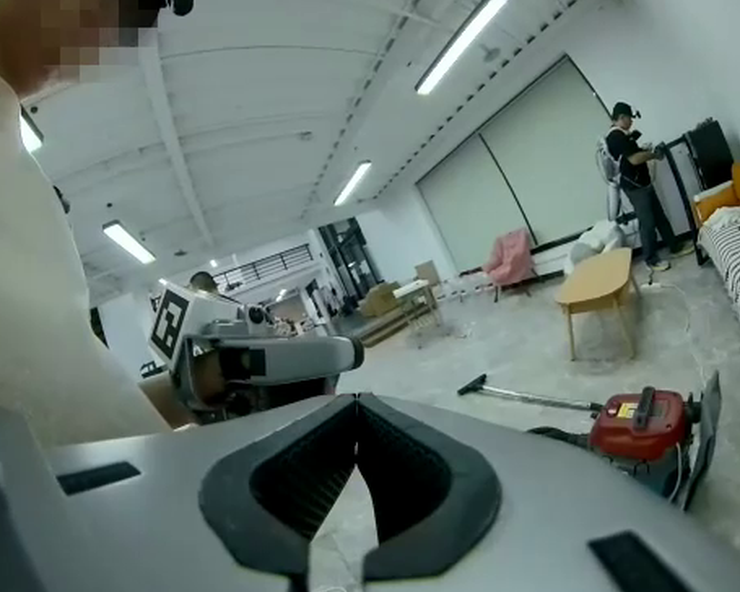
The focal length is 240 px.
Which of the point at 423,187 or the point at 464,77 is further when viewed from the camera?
the point at 423,187

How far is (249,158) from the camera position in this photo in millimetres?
2298

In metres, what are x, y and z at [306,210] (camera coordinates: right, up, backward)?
(-1.218, 1.643, -4.450)

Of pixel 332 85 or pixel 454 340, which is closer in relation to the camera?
pixel 332 85

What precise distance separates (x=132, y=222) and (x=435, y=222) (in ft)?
16.399

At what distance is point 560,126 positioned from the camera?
2.368 metres

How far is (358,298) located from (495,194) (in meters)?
3.560

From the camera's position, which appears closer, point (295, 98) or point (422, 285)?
point (295, 98)

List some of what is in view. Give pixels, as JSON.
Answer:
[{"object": "vacuum cleaner", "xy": [643, 423]}]

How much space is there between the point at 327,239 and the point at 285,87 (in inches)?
145.63

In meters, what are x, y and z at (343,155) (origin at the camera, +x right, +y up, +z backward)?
(-0.327, 1.844, -2.905)

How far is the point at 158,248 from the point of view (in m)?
2.864

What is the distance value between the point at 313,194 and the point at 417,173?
2092 mm

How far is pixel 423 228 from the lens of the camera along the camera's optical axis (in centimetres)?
491.0

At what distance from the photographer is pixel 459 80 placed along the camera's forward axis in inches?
94.74

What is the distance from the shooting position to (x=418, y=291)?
3388 millimetres

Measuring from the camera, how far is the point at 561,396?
3.987 ft

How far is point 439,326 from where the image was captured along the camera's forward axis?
376.2 cm
